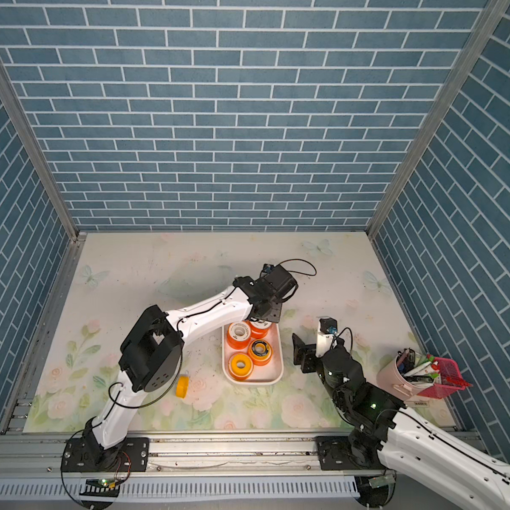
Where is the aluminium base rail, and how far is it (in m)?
(326, 451), 0.750 m
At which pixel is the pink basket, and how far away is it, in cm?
(447, 388), 79.4 cm
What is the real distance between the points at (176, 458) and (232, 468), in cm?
13.5
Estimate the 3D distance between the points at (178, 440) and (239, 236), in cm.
73.4
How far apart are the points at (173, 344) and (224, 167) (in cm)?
71.3
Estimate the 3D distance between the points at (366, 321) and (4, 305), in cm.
107.5
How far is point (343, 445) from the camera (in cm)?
76.1
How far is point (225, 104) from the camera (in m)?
0.893
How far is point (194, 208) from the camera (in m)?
1.186
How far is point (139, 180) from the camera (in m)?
1.091
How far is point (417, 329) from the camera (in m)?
1.015
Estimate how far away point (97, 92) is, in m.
0.865
